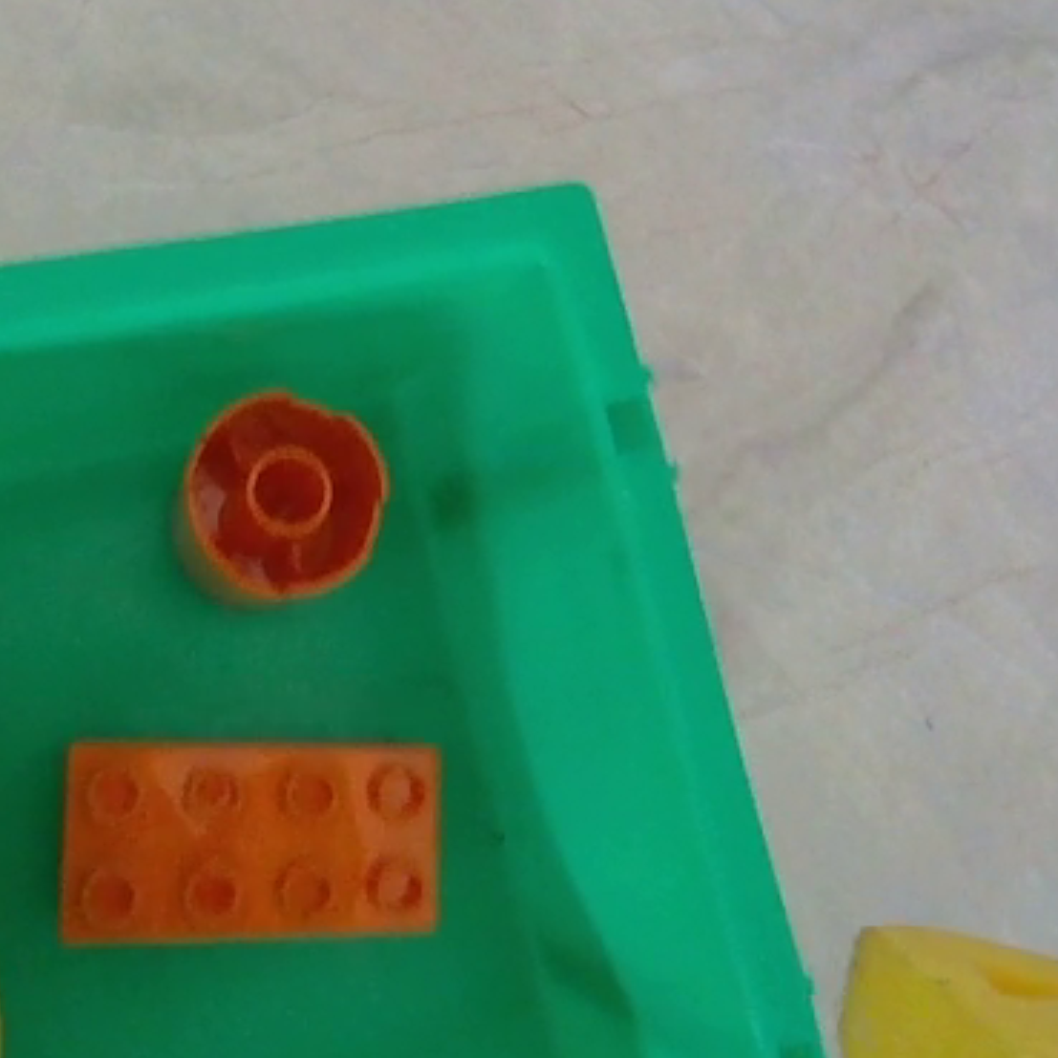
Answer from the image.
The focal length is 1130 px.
Is the orange lego near [190, 844] thinner than 0.06 m in width? Format: JSON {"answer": true}
Does the orange lego near [190, 844] need to be pushed right or left to be horizontally centred in the photo? Format: JSON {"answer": "right"}
